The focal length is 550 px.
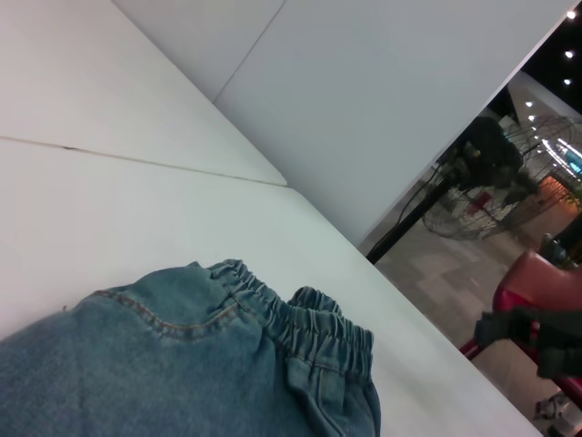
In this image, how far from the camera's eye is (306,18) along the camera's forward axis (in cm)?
96.5

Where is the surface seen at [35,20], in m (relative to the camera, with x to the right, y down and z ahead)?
(-0.324, -0.261, 0.726)

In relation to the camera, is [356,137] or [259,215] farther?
[356,137]

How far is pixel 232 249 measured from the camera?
1.865ft

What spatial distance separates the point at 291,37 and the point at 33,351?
809mm

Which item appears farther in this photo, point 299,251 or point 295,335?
point 299,251

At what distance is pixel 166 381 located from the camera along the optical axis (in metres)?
0.313

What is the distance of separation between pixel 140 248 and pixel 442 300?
371.4 cm

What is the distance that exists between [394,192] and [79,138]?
543 millimetres

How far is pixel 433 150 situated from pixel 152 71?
47.4cm

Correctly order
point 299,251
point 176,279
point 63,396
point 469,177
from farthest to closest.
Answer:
point 469,177
point 299,251
point 176,279
point 63,396

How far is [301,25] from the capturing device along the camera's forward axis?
0.969m

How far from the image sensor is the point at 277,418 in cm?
35.2

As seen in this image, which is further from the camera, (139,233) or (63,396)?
(139,233)

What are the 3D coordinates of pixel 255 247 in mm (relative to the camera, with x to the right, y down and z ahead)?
(-33, 29, 615)

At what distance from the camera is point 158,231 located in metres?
0.497

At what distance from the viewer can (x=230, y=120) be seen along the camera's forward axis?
1.031 m

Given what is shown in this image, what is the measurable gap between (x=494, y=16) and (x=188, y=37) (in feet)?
1.776

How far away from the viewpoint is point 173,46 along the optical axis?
1.069 meters

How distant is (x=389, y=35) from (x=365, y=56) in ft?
0.164

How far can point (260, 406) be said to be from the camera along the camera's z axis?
0.350 metres

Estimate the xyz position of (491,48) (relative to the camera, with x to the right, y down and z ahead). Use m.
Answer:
(0.315, -0.263, 0.853)

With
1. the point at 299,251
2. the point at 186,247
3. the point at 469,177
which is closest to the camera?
the point at 186,247
